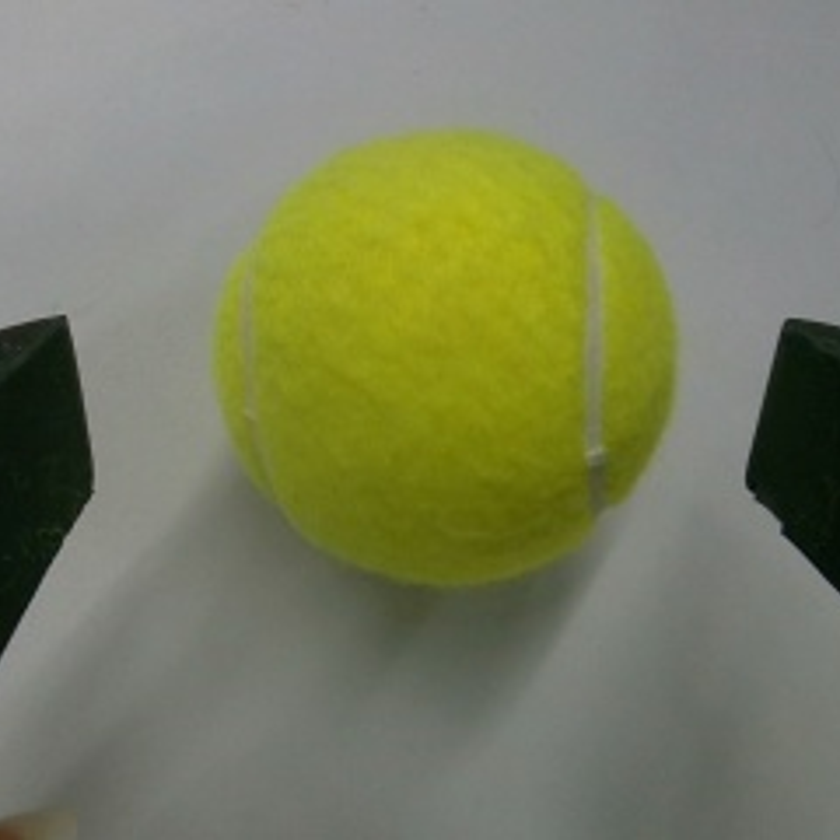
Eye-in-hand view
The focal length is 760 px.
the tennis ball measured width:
5.7 centimeters
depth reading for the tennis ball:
8.3 centimeters
